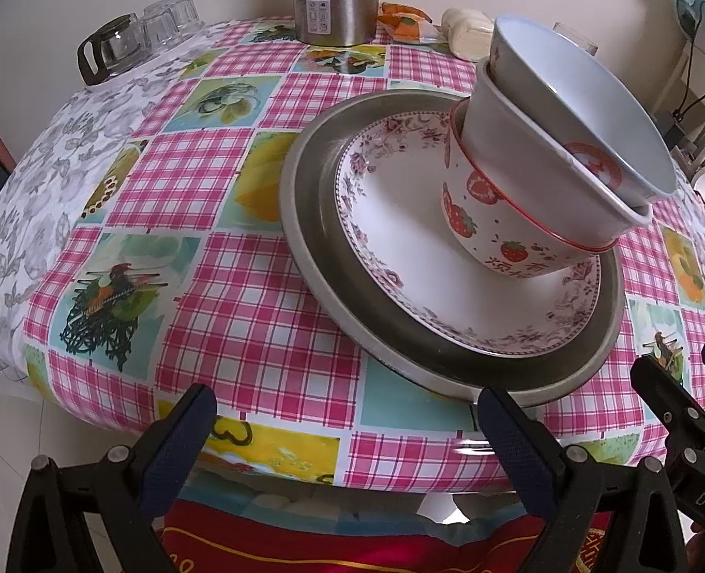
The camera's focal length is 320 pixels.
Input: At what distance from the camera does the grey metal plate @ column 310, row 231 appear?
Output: 14.6 centimeters
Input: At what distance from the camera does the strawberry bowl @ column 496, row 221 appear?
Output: 13.0 centimeters
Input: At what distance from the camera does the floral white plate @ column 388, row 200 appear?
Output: 18.9 centimeters
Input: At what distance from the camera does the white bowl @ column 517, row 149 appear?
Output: 10.1 centimeters
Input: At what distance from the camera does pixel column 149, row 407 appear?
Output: 15.9 centimeters
